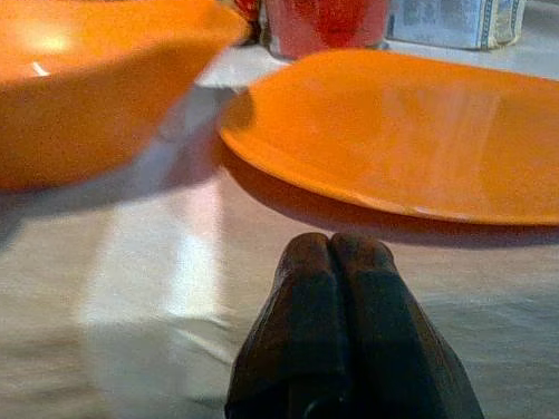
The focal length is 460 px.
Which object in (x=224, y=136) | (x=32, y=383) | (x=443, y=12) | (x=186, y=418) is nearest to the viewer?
(x=32, y=383)

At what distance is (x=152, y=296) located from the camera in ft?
0.42

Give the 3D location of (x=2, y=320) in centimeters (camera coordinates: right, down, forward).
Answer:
(-7.2, 2.9, 11.9)

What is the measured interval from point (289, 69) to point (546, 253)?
7.69 inches

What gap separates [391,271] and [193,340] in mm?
69

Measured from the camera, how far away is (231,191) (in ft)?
0.58

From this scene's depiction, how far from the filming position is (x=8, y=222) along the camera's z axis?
15.7 centimetres

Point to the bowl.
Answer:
[59,81]

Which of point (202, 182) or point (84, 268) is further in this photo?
point (202, 182)

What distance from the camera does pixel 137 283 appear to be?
13.2 cm

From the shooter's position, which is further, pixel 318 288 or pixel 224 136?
pixel 224 136

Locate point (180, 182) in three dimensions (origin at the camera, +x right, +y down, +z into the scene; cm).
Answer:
(-3.9, -1.1, 18.3)

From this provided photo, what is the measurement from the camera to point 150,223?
0.16 meters

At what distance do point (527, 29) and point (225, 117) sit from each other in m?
0.46

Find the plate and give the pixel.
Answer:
(447,132)

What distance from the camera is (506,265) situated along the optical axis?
0.447ft

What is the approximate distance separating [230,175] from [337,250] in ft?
0.34

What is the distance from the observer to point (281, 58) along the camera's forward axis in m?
0.40

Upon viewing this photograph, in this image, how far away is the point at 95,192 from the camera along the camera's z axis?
17.5 cm
